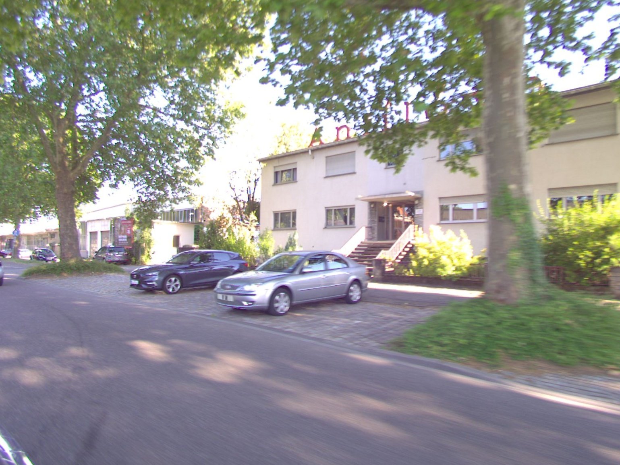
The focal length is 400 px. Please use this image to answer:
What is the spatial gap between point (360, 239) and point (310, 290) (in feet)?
43.8

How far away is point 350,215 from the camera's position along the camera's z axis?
29.8 metres

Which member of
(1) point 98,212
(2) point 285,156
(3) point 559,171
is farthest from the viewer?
(1) point 98,212

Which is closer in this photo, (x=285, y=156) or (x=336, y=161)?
(x=336, y=161)

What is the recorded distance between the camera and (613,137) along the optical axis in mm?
15690

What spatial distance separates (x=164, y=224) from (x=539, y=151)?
2966 cm

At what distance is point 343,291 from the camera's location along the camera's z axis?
10645mm

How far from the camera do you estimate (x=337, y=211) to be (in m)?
25.6

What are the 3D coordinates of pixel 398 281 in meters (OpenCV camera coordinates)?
(3.62, 1.92, 16.32)

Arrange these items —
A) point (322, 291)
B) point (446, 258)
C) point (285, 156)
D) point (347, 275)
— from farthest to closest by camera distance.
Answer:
point (285, 156) > point (446, 258) > point (347, 275) > point (322, 291)

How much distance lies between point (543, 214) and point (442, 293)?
865 centimetres

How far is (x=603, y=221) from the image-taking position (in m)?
12.0

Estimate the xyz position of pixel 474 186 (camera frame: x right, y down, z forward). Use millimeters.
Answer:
(7987, -2158, 19375)

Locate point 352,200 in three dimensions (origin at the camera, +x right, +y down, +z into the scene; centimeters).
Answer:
(261, -192, 2433)

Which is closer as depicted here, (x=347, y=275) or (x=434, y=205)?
(x=347, y=275)

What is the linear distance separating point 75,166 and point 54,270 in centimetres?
602

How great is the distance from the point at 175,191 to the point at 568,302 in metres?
24.0

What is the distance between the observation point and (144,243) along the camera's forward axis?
33.0 m

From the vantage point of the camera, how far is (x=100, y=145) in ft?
73.9

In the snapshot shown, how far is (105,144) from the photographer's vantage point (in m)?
25.0

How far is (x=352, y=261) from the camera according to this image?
437 inches

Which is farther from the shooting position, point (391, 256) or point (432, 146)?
point (432, 146)

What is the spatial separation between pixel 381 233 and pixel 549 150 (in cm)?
954
